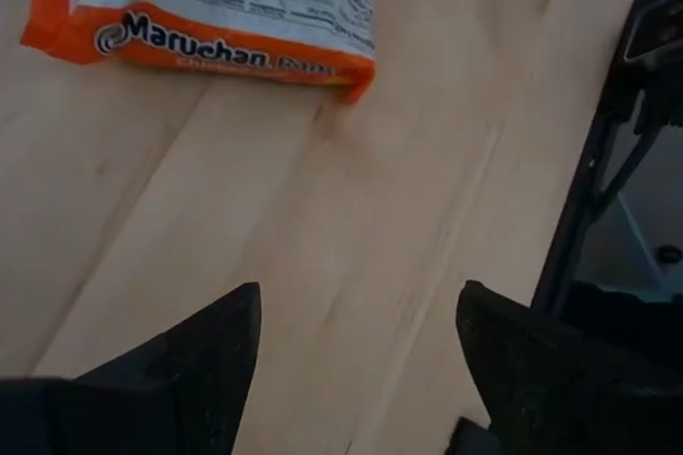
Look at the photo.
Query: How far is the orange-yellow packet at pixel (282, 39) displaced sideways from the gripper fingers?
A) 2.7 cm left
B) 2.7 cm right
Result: A)
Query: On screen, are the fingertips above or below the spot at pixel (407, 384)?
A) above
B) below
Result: A)
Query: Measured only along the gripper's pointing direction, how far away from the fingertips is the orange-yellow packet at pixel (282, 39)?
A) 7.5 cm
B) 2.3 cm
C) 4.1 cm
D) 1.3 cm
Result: A)
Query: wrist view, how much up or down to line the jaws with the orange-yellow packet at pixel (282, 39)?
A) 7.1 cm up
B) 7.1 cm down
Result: A)
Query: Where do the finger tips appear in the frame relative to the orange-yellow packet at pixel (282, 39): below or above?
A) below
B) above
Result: A)
